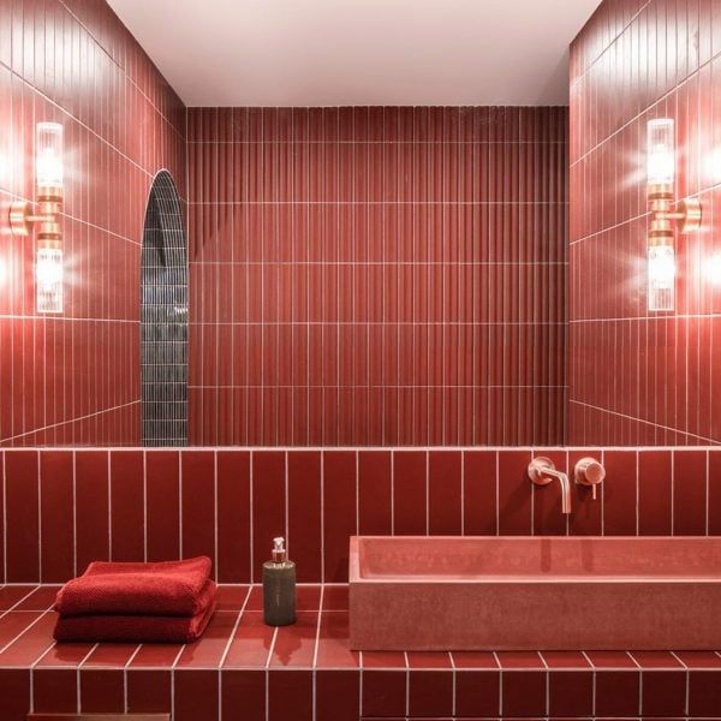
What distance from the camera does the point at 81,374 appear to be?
198cm

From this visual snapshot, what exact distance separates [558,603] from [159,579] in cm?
78

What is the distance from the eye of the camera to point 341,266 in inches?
76.9

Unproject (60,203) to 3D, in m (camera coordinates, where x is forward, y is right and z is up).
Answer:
(1.94, -0.72, 0.38)

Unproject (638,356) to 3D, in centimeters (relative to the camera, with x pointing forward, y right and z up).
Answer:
(200, 69, 1)

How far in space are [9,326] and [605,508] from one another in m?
1.48

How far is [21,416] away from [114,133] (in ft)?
2.40

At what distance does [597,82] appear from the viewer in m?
1.98

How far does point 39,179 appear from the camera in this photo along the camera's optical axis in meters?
1.91

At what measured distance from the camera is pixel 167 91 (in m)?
1.98

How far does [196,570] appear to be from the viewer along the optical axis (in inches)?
68.5

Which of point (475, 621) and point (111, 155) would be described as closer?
point (475, 621)

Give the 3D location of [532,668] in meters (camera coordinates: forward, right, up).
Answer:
(1.46, 0.31, -0.56)

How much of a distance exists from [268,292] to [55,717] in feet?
3.31

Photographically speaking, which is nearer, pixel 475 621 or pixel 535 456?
pixel 475 621

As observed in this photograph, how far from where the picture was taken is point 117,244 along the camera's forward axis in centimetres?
200

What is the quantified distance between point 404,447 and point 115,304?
795 mm

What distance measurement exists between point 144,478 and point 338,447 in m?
0.48

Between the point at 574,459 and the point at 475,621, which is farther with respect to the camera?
the point at 574,459

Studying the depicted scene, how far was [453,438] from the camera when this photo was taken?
76.8 inches

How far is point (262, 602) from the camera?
181 cm
